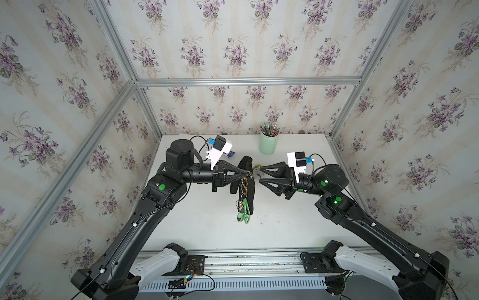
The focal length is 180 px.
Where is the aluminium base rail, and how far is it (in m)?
(299, 271), 0.734 m
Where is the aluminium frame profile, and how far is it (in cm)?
(310, 79), 96.4 cm
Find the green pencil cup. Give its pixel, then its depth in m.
(267, 146), 1.118 m
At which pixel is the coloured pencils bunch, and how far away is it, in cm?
(270, 130), 107.3 cm
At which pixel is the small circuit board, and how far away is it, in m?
(176, 284), 0.726 m
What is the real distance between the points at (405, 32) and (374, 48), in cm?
12.1
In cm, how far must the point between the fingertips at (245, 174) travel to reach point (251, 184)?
4.2
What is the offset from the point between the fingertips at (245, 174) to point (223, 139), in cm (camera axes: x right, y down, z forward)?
-6.2, -10.1, -5.8
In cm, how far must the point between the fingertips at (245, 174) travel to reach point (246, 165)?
17.1
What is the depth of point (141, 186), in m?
1.034
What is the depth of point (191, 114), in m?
1.161
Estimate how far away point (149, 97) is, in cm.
106.7
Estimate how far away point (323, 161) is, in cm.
57.8
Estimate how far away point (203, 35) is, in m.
0.826
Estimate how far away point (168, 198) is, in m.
0.440
